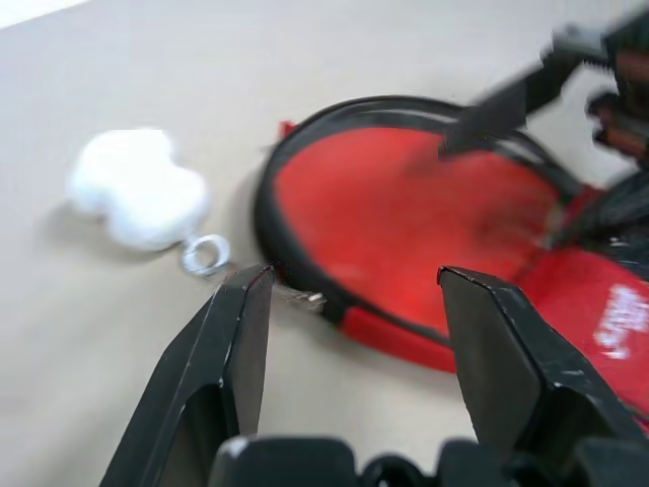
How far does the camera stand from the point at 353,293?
0.543 feet

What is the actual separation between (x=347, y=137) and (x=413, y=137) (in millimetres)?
44

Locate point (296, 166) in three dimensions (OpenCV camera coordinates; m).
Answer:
(-0.016, -0.045, 0.231)

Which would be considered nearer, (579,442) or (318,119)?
(579,442)

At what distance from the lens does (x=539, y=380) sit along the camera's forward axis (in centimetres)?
6.1

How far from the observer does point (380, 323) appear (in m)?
0.158

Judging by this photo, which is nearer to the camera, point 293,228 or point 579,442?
point 579,442

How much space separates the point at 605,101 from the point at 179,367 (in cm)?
21.0

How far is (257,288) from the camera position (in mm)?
86

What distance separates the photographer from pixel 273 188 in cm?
21.1

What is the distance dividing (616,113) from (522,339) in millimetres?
161

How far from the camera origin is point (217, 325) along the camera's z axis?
2.77 inches

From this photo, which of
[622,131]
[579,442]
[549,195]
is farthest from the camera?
[549,195]

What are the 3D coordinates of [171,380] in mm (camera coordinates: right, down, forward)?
(-23, 21, 62)

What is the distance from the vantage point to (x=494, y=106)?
187mm

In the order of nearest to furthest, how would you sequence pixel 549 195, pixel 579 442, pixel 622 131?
pixel 579 442 → pixel 622 131 → pixel 549 195

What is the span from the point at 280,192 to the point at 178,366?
0.154m

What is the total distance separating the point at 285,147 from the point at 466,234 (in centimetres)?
11.5

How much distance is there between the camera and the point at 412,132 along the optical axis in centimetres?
26.6

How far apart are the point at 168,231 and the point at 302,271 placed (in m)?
0.070

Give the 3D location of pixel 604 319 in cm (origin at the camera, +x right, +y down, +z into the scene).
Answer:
(10.7, 2.8, 15.0)

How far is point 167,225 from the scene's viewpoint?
192mm

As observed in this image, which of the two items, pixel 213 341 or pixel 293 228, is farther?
pixel 293 228
